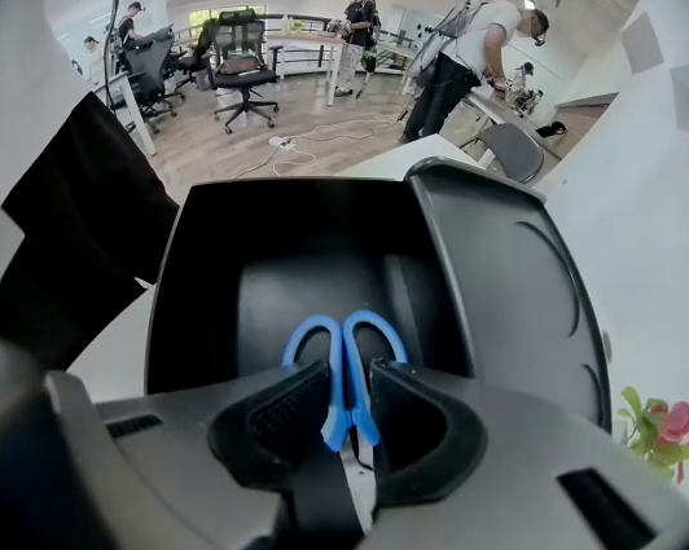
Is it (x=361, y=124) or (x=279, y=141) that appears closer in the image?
(x=279, y=141)

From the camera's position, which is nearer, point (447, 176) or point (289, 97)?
point (447, 176)

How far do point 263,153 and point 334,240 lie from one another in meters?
1.62

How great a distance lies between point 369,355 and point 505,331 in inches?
3.00

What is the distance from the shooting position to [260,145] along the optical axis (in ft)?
4.45

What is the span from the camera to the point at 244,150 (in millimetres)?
1303

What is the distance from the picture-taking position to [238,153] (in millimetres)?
1284

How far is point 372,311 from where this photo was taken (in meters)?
0.13

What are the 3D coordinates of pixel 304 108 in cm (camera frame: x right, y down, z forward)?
(-44.3, -186.3, 175.4)

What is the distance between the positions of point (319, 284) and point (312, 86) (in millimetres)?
3418

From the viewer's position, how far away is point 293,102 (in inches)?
70.07

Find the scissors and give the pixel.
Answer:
(346,351)

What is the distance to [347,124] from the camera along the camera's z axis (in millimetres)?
1707

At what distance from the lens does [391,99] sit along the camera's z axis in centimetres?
233.4

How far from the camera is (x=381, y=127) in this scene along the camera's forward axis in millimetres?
1813

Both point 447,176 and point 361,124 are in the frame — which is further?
point 361,124

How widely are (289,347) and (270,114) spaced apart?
2371 mm

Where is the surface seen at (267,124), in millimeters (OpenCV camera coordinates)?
(-733, -1418, 1501)
